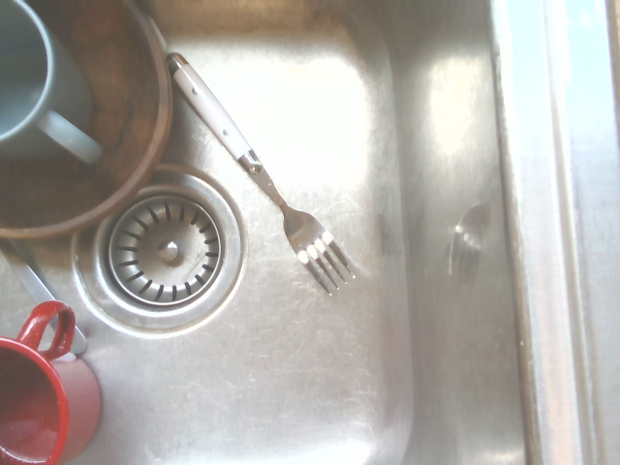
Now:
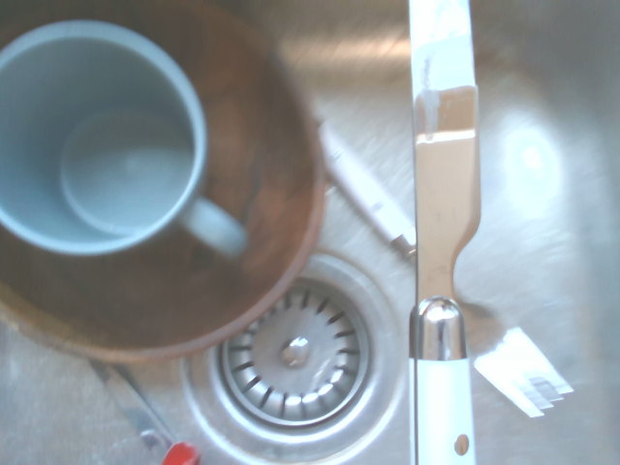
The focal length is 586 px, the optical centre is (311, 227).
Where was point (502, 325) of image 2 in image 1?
[319, 229]
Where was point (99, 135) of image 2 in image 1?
[5, 73]
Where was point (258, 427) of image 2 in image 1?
[129, 304]
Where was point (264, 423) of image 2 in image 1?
[137, 302]
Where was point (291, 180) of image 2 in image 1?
[153, 110]
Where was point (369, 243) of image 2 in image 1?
[221, 163]
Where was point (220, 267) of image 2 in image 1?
[99, 178]
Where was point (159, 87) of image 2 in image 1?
[36, 33]
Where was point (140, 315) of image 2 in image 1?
[34, 211]
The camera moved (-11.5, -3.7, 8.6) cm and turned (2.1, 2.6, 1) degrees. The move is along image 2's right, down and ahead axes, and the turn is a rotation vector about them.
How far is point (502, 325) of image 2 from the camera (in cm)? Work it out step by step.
Same point in image 1: (319, 229)
Lens distortion: small
With the camera's turn undone = (319, 229) rotated by (-2.1, -2.6, -1) degrees = (293, 251)
Shift in x = 293 - 502 = -209 px
Pixels from centre = 293 - 311 = -18 px
Depth = (focal length * move right - pixels from centre * move ahead) / shift = (586 * (-11.5) - (-18) * 8.6) / (-209) = (-6739 - (-154.8)) / (-209) = -6584.2 / (-209) = 31.5 cm
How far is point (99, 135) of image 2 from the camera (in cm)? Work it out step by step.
Same point in image 1: (5, 73)
Lens distortion: small
With the camera's turn undone = (5, 73) rotated by (-2.1, -2.6, -1) degrees = (-29, 98)
Shift in x = -29 - 99 = -128 px
Pixels from centre = -29 - 311 = -340 px
Depth = (focal length * move right - pixels from centre * move ahead) / shift = (586 * (-11.5) - (-340) * 8.6) / (-128) = (-6739 - (-2924)) / (-128) = -3815 / (-128) = 29.8 cm
